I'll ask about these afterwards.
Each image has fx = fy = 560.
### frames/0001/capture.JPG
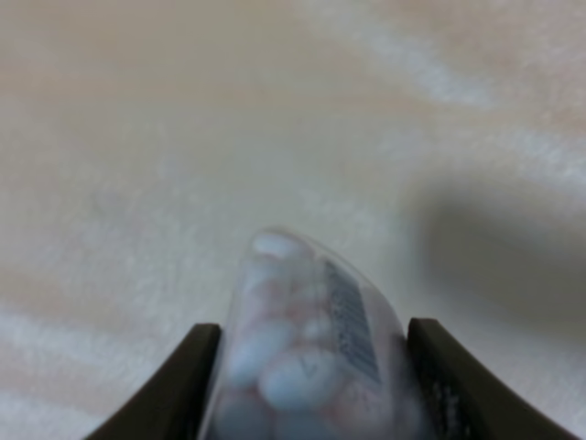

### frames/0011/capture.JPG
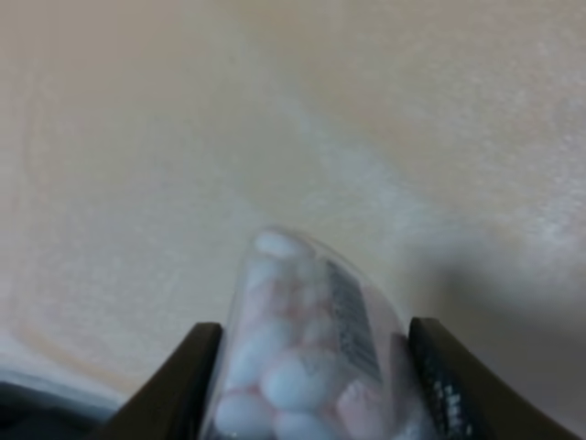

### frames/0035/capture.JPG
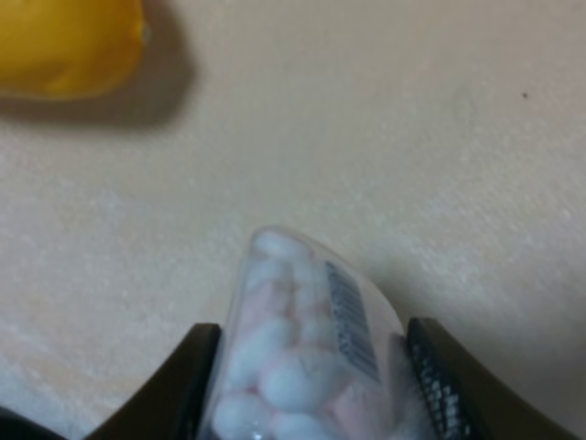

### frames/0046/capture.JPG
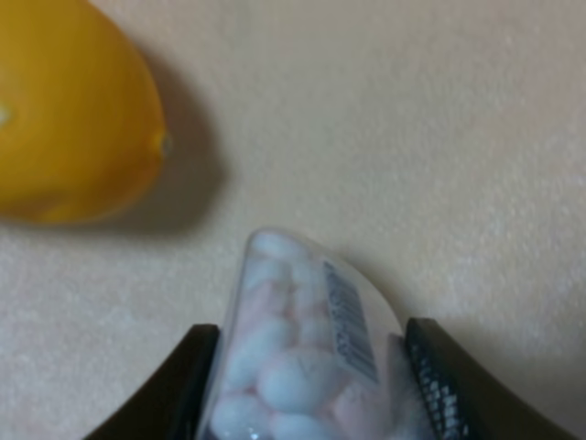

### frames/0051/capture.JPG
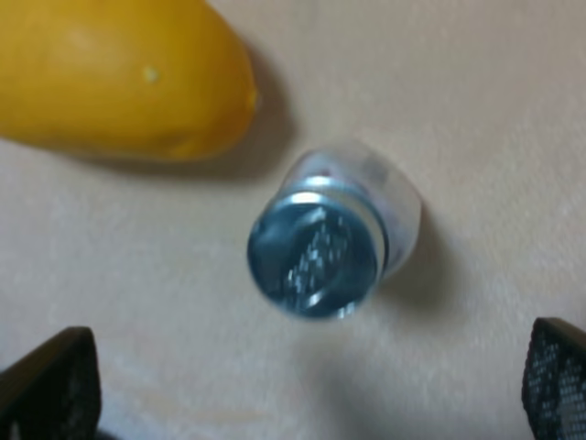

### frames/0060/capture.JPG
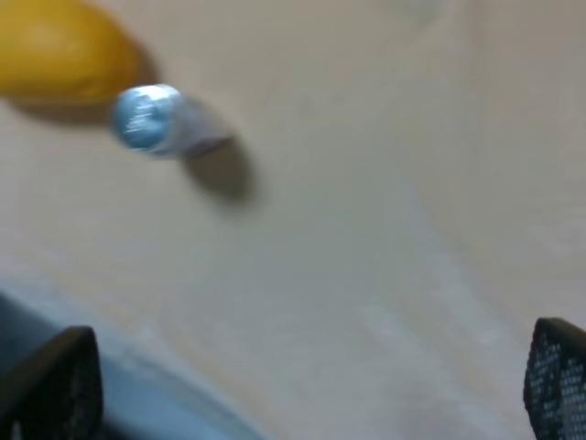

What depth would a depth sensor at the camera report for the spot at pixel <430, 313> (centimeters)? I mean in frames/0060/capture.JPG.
roughly 34.0 cm

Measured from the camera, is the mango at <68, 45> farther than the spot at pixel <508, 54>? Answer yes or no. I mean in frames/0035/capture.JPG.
no

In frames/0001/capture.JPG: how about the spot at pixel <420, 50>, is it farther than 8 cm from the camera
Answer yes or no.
yes

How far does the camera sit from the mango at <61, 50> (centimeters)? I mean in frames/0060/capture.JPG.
roughly 29.5 cm

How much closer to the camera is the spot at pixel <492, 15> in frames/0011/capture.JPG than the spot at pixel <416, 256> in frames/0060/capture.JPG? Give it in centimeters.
13.0 cm

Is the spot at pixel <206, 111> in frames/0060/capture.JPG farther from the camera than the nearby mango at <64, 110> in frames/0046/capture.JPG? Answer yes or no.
yes

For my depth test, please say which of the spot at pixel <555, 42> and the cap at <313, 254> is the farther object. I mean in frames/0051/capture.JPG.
the spot at pixel <555, 42>

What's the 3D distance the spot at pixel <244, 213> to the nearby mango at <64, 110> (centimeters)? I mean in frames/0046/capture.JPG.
roughly 6.0 cm

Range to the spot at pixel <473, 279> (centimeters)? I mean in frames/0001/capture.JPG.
roughly 21.2 cm

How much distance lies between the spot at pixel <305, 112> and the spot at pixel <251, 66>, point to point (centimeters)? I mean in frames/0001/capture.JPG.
roughly 2.4 cm

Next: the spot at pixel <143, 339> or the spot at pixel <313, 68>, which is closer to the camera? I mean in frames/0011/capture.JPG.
the spot at pixel <313, 68>

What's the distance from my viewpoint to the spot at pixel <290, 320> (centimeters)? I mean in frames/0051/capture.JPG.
roughly 21.8 cm

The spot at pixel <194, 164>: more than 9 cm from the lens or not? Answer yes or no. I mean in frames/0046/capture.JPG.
yes

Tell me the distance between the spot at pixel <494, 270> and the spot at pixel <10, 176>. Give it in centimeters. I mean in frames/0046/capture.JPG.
roughly 11.5 cm

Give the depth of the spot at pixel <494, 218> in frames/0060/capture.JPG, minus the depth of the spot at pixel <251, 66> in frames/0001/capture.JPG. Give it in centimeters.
14.2 cm

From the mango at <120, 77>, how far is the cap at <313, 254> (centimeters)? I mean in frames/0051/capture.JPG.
roughly 7.4 cm

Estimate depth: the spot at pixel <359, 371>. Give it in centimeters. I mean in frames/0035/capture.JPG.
roughly 9.1 cm

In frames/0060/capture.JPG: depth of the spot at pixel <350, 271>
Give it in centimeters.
roughly 34.4 cm

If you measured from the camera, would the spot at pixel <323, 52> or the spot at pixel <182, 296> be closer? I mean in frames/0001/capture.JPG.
the spot at pixel <323, 52>

